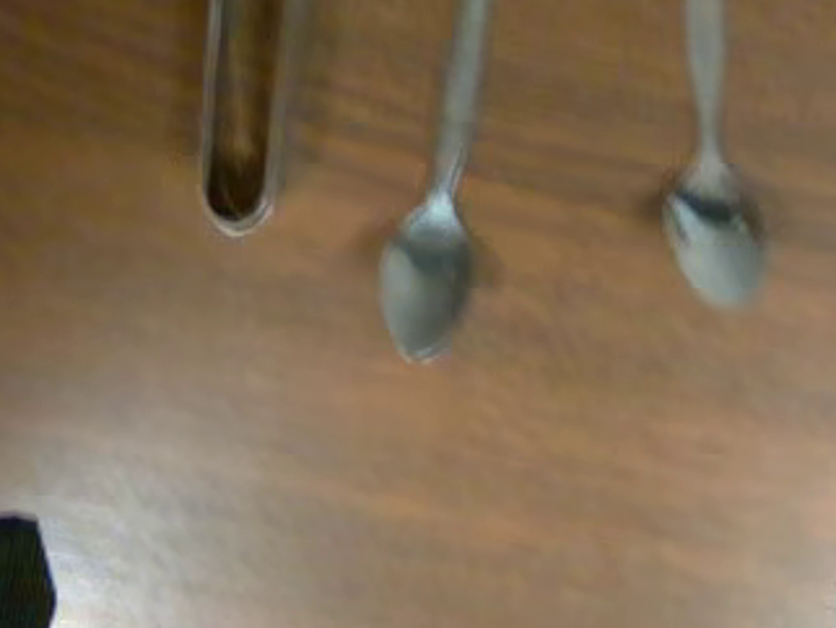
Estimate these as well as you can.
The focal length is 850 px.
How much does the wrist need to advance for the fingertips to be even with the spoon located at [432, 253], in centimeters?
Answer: 15.8
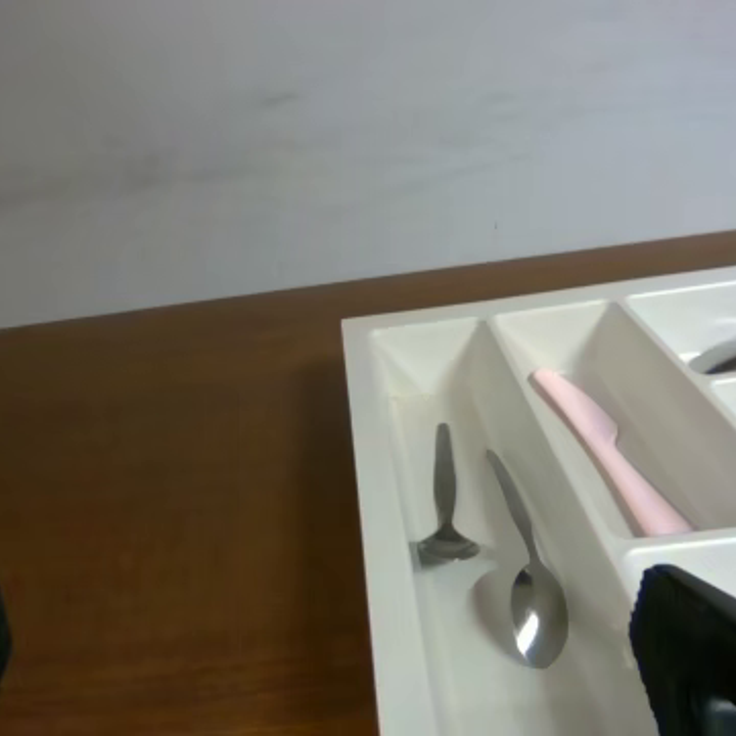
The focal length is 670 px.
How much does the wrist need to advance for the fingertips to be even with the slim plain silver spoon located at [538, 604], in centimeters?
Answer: 12.8
